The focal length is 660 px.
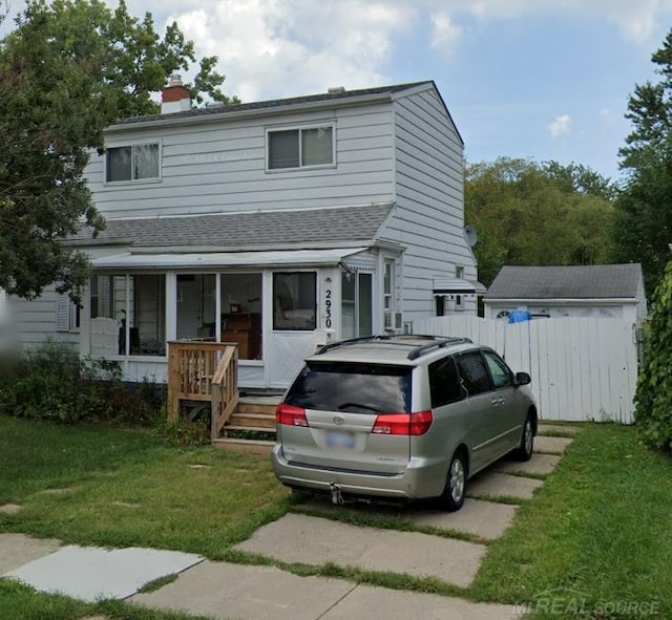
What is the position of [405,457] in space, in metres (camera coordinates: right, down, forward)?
(0.63, 1.33, 5.96)

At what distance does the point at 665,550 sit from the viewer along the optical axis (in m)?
4.94

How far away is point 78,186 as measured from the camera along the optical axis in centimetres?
1077

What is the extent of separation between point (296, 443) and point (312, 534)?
924mm

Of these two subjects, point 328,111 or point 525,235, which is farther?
point 525,235

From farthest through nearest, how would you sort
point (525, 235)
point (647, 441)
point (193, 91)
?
point (525, 235) → point (193, 91) → point (647, 441)

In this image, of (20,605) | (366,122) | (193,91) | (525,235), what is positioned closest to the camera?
(20,605)

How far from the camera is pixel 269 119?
14.3 meters

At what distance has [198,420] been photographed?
1023 cm

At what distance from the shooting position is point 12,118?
9484 millimetres

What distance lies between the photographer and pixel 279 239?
12.4 meters

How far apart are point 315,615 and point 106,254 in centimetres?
1056

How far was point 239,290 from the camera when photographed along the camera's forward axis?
1307 cm

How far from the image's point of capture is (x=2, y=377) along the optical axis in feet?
40.7

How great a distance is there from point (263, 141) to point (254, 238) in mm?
2823

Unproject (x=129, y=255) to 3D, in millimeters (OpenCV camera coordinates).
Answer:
(-4078, -1079, 13125)

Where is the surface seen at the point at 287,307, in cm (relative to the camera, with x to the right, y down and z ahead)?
(-86, -4, 1163)

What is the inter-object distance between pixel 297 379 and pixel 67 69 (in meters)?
6.65

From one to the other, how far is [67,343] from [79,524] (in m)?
8.67

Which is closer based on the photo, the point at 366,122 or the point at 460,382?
the point at 460,382

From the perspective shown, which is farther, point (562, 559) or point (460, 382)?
point (460, 382)

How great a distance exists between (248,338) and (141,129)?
6.37 m

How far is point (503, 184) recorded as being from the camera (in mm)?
43281
